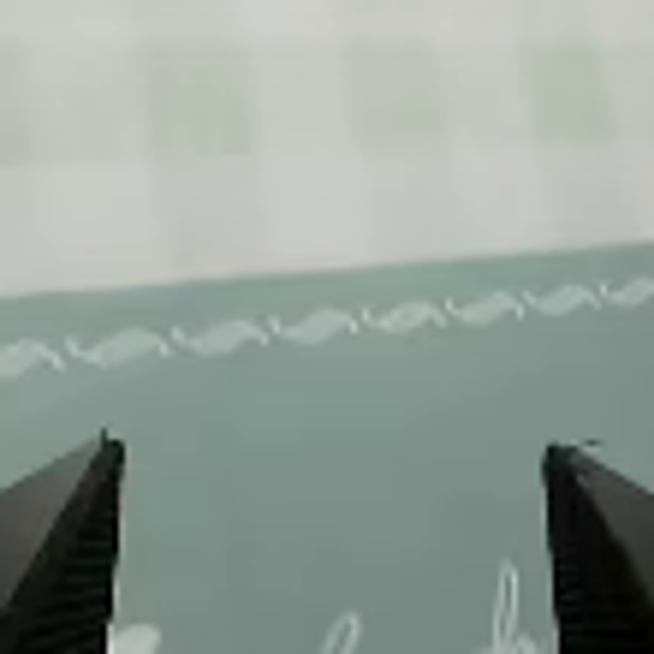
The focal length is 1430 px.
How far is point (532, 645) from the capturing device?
488 millimetres

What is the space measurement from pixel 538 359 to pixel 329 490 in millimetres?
99

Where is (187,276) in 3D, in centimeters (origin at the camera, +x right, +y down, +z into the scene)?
(-4.4, -1.6, 45.4)

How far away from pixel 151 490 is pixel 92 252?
75 mm

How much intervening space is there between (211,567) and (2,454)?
7.3 cm

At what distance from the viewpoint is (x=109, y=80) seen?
0.453 m

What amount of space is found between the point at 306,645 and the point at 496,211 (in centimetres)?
17.1

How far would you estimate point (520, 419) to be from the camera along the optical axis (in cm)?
50.5

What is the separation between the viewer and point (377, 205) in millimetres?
493

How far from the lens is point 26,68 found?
440mm

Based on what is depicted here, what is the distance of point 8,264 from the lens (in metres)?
0.427

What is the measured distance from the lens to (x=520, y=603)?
49.0 centimetres

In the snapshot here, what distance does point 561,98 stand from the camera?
1.777ft

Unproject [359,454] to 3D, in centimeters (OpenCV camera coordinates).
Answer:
(1.1, 4.2, 47.1)

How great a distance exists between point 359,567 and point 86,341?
0.115 meters

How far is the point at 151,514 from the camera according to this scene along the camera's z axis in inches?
17.09

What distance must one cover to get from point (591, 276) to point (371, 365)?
0.104 meters

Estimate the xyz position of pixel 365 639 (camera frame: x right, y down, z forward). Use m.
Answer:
(0.012, 0.100, 0.460)
